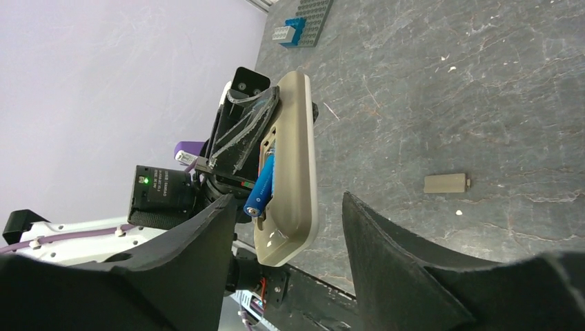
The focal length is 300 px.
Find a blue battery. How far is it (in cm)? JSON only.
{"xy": [259, 198], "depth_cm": 16.7}
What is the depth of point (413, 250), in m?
0.08
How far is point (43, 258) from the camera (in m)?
0.33
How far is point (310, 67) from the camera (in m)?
0.68
